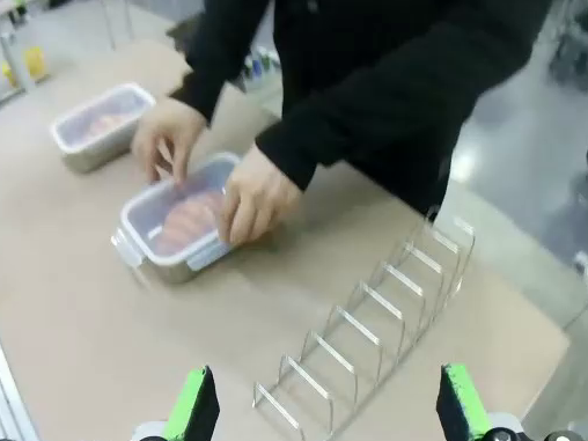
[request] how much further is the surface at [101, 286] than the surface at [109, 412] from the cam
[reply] ~0.11 m.
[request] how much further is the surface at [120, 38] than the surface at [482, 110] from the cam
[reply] ~0.51 m.
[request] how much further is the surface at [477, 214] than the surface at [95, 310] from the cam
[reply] ~1.32 m.
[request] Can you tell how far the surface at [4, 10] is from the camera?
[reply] ~1.47 m.
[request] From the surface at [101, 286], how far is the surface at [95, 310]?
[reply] ~0.04 m.
